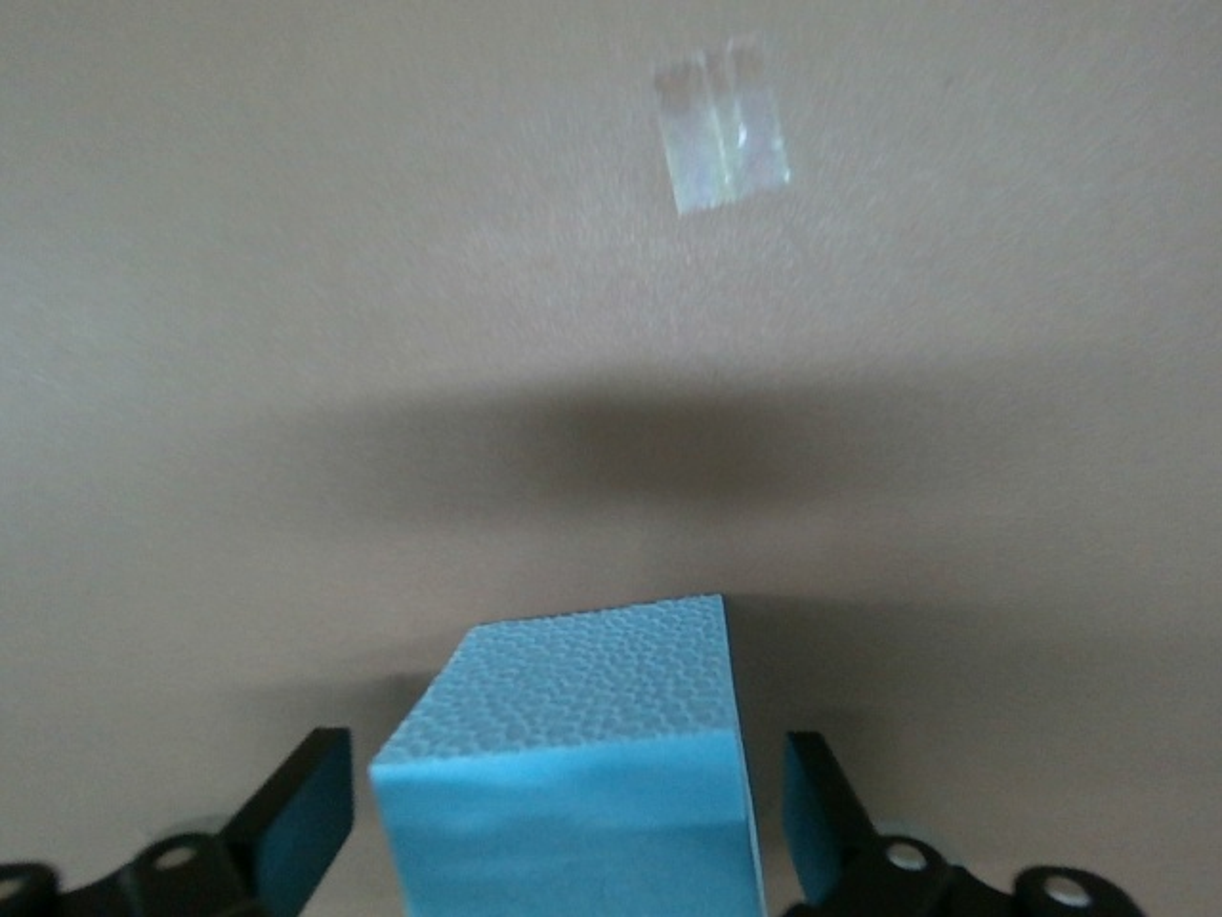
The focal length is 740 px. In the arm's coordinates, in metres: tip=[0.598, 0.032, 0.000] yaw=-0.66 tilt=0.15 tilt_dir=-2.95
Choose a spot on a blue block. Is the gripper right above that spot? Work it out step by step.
Blue block: at (575, 767)
Where the gripper would land: (570, 746)
Error right in the picture ≈ 0.009 m
Error up in the picture ≈ 0.026 m, ignoring height (the point only appears below the landing spot because of the viewpoint)
Picture right, in the arm's axes = (cos(yaw), sin(yaw)) = (cos(-0.66), sin(-0.66)) = (0.790, -0.613)
Picture up, in the arm's axes = (-sin(yaw), cos(yaw)) = (0.613, 0.790)
Move = error right × picture right + error up × picture up = 0.009 × (0.790, -0.613) + 0.026 × (0.613, 0.790) = (0.023, 0.015) m
New position = tip + move = (0.598, 0.032) + (0.023, 0.015) = (0.621, 0.047) m
Distance to move = √(0.023² + 0.015²) = 0.027 m
Lined up (within 0.02 m)? 0.027 ≥ 0.02, so no
